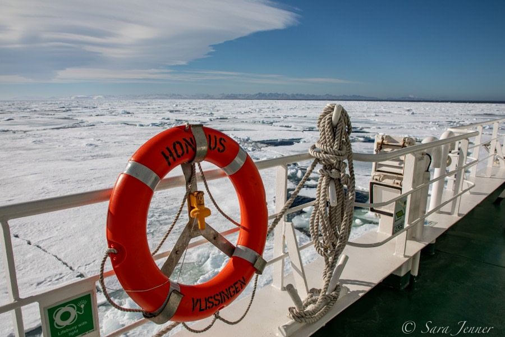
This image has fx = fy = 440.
how wide would u say the yellow plastic clip is
Answer:
Just about 0.2 ft.
Estimate how far the metal railing post near x=280, y=226 lies from the yellow plastic clip near x=198, y=208 in the physical scene.
Answer:
Best guess: 2.0 ft.
Pick the nearer of the metal railing post near x=280, y=226 and the metal clamp near x=166, y=306.
Answer:
the metal clamp
how wide the coiled rope near x=326, y=212 is?
Answer:
roughly 0.6 ft
What's the span of the coiled rope near x=326, y=212 along its longest direction?
Answer:
close to 3.1 ft
